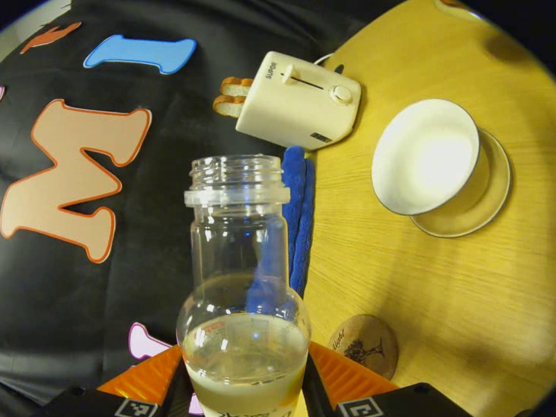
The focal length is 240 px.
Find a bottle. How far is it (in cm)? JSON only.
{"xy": [244, 322], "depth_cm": 8.9}
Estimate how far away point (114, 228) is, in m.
0.446
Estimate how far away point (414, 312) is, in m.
0.153
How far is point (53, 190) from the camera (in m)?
0.394
